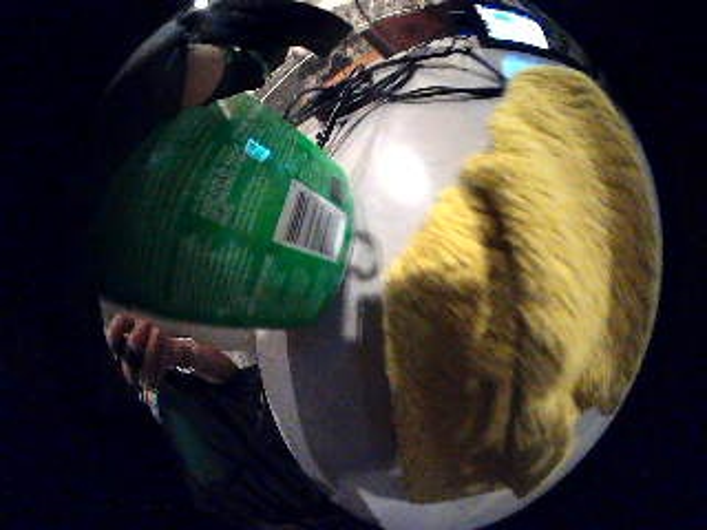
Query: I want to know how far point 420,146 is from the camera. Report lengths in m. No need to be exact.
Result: 0.07 m
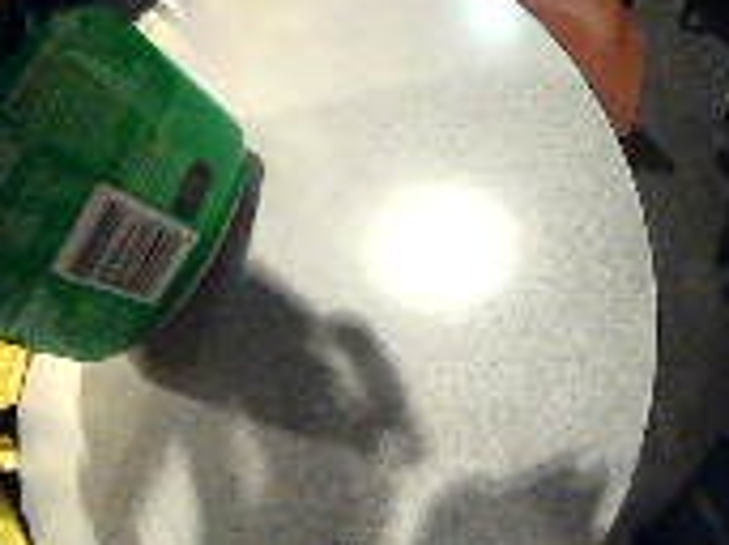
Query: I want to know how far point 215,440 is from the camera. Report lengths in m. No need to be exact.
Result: 0.09 m
